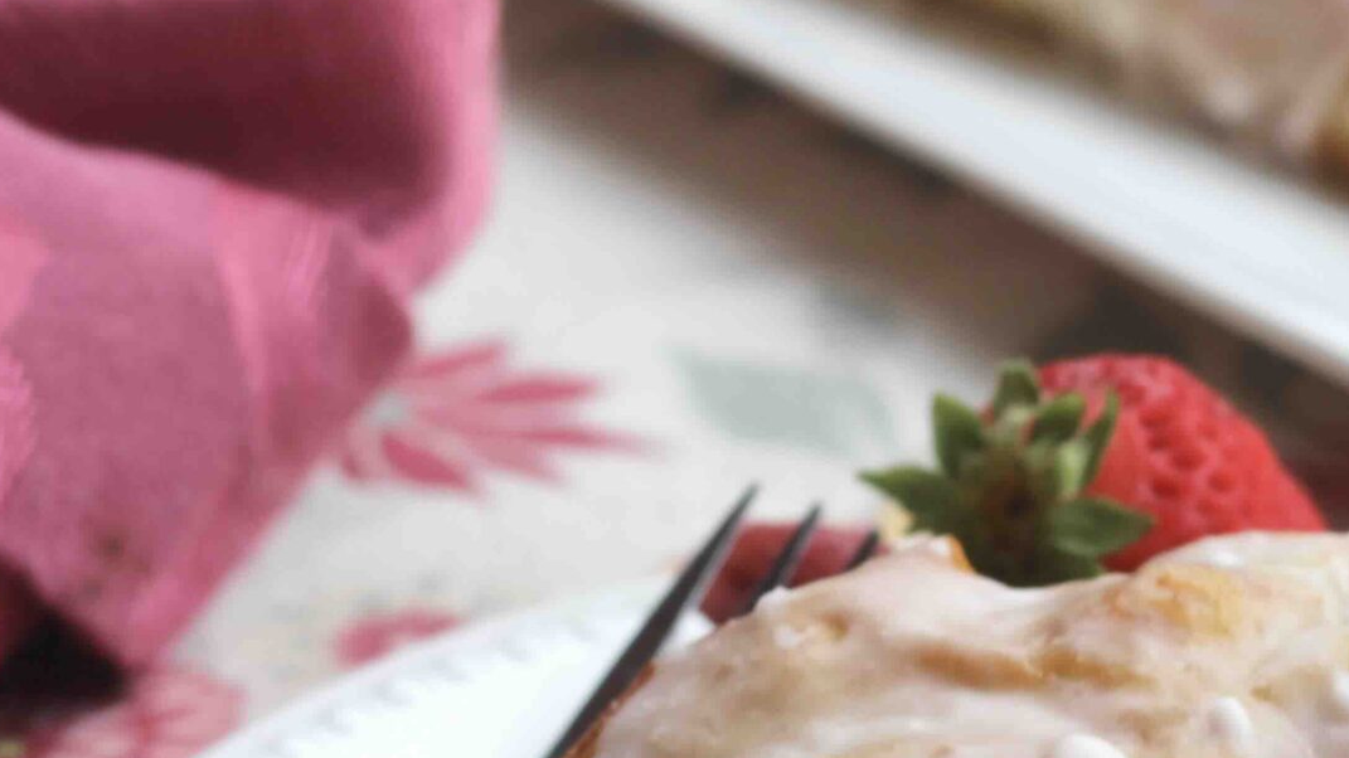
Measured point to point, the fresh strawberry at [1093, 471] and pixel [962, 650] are 5.3cm apart.
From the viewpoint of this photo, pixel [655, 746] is 48.3cm away.
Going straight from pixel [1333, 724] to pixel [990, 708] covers 3.1cm.
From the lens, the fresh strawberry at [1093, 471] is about 52.9cm away.
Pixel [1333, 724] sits 47.6cm from the camera.
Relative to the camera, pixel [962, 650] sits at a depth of 48.0cm.
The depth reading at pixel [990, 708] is 47.5cm.
